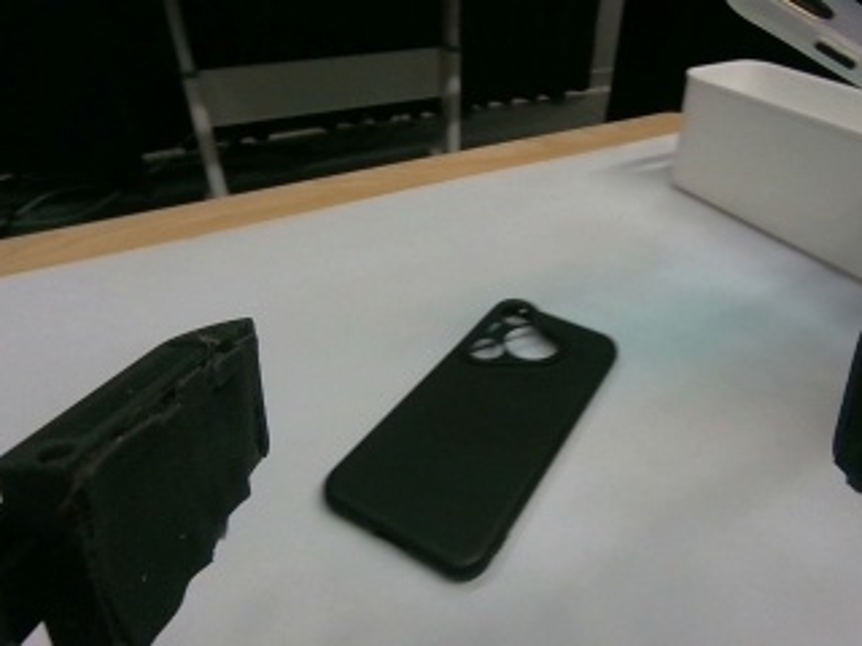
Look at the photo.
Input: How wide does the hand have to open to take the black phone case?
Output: 72 mm
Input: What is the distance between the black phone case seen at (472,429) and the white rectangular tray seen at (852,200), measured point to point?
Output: 304 mm
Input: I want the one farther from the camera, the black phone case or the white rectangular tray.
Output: the white rectangular tray
